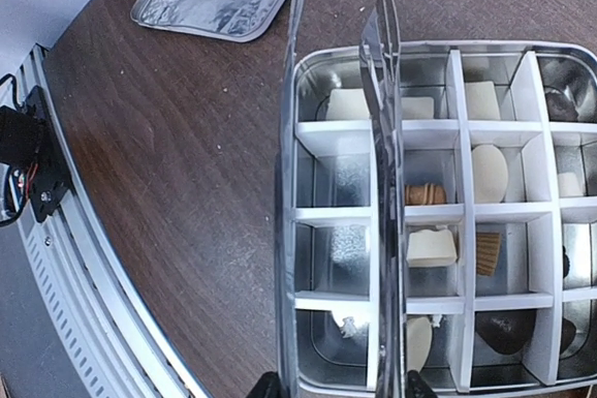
Query: For someone facing the lens head-on, which arm, left or right, would have to reach across their body to touch the chocolate at (x=506, y=330)? Format: JSON
Result: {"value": "right"}
Query: Quick one, camera's view: which side of the chocolate at (x=506, y=330) is closer to the gripper, right or left? Format: JSON
Result: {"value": "left"}
